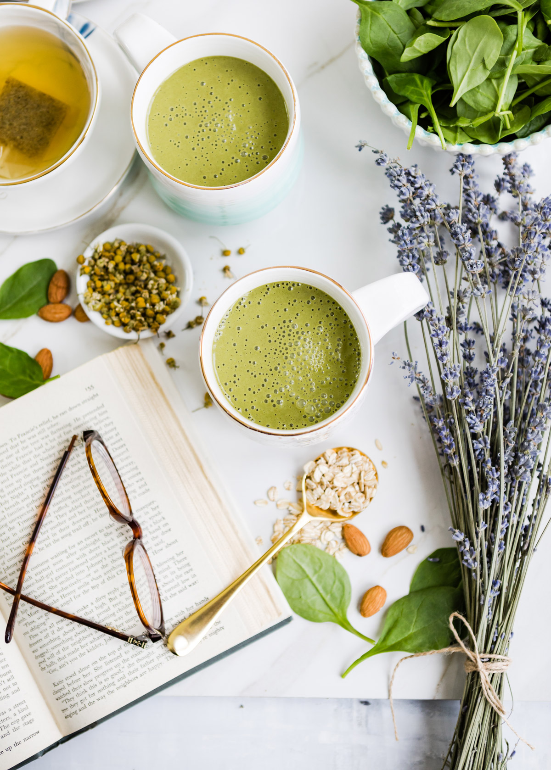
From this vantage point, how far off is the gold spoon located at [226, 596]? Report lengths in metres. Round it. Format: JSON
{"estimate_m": 0.44}
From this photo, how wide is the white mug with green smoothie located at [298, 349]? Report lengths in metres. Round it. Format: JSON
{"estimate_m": 0.09}
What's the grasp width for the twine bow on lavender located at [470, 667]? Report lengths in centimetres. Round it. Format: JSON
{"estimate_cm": 9}
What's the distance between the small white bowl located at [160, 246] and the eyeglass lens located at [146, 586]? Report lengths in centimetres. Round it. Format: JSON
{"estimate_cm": 21}
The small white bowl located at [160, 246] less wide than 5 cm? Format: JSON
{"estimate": false}
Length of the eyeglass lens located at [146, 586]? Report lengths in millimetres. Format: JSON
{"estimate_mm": 54}
